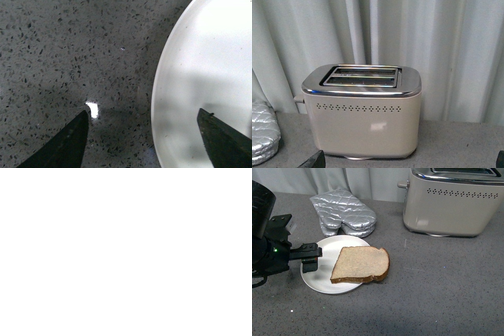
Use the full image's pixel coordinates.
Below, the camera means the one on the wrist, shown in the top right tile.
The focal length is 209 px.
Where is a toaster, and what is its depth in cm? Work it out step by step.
Pixel: (363, 112)
Edge pixels: (307, 110), (420, 113)
Span in pixels = √((420 − 307)² + (113 − 110)²) = 113 px
True span ≈ 23.5 cm
Distance = focal length × true span / span in pixels = 209 × 23.5 / 113 = 43.5 cm
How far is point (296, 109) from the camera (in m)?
0.683
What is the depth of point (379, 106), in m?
0.407
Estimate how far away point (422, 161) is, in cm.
48.9
